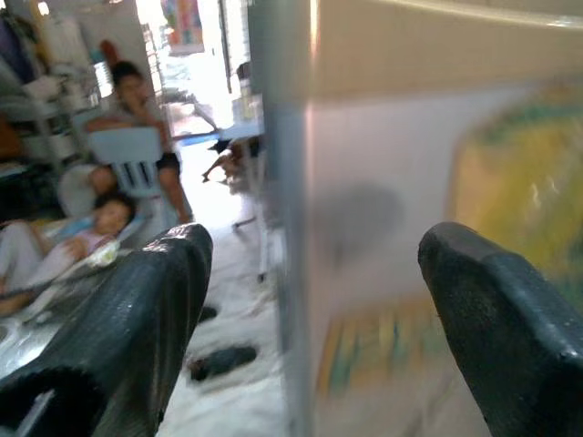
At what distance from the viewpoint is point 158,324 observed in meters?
0.067

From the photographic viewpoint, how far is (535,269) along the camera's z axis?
7.1 cm

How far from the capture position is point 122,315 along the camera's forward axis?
0.198ft

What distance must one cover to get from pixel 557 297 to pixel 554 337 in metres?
0.010

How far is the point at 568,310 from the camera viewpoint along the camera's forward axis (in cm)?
6.1

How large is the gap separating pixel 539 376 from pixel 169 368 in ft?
0.218

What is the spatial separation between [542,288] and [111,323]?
7.4cm

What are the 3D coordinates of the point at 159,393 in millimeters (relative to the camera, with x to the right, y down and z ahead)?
(-25, 34, 70)

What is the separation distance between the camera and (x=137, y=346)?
6.0cm

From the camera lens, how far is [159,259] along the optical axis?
7.6 centimetres

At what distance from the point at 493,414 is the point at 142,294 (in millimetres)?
71

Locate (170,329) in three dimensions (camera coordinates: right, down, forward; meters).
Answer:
(-0.024, 0.023, 0.073)

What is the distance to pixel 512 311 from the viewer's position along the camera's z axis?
0.204ft

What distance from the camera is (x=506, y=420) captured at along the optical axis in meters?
0.067

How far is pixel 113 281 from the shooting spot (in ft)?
0.222

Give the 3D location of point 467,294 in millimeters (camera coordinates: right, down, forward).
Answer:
(37, 17, 76)
